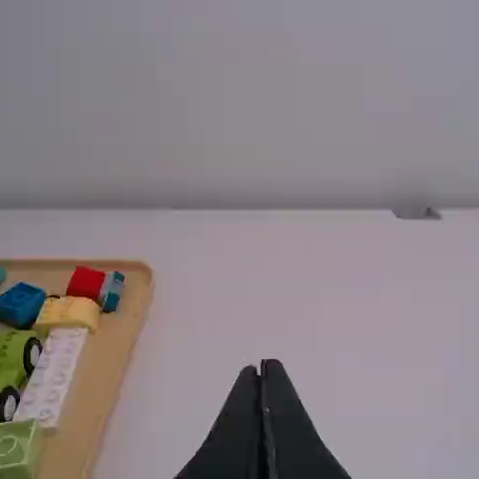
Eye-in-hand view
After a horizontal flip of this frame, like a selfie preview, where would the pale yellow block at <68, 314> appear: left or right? right
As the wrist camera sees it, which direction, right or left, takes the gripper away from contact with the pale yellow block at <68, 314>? right
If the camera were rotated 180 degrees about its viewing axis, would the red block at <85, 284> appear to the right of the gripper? yes
